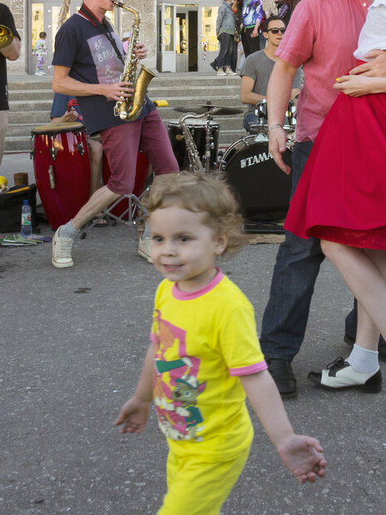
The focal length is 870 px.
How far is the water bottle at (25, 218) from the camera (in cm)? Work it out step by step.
Endpoints: (27, 199), (25, 237)
True size ≈ 30.0 cm
Apparent size = √((27 − 25)² + (237 − 199)²) = 38 px
Depth = focal length × true size / apparent size = 870 × 30.0 / 38 = 686.8 cm
